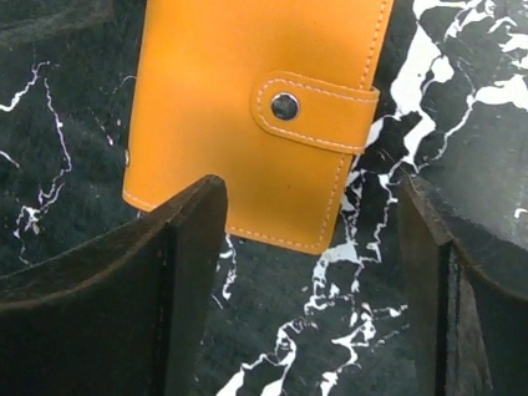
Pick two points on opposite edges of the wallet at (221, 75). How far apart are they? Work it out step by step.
True span ~ 8.1 cm
Edges: (139, 56), (373, 110)
Apparent span = sqrt((373 - 139)**2 + (110 - 56)**2) = 240 px
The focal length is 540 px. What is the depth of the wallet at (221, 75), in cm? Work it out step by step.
Depth = focal length * true span / apparent span = 540 * 8.1 / 240 = 18.2 cm
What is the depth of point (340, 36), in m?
0.170
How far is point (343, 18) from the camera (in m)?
0.169
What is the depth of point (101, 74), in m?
0.200
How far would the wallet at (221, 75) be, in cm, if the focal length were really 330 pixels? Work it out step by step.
Depth = focal length * true span / apparent span = 330 * 8.1 / 240 = 11.1 cm
